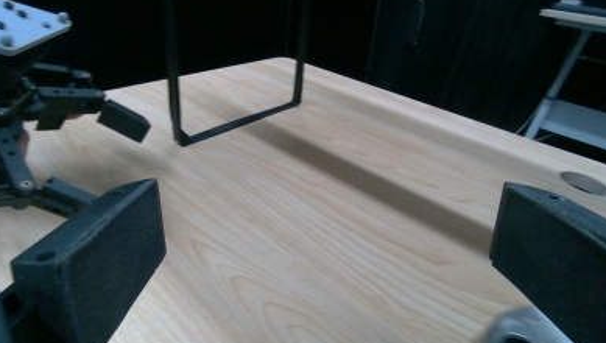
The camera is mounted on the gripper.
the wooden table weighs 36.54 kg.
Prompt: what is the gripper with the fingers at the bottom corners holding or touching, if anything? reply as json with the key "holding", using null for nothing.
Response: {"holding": null}

Prompt: Compute the norm of the vector from the point at pixel x=513, y=332 to pixel x=550, y=247. (Unit: inches)
Response: 6.9

Prompt: Pixel x=317, y=106: less than 10 inches from camera?
Response: no

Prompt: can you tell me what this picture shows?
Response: a light wood-grain tabletop seen between two dark gripper fingers, with a black rectangular frame standing on it, part of another robotic gripper at the left, and a dark background.

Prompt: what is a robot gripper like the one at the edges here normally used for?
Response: grabbing and holding things

Prompt: What distance separates pixel x=550, y=247 from the camera? (Unit: inches)
Response: 3.0

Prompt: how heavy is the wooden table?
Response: 36.54 kg

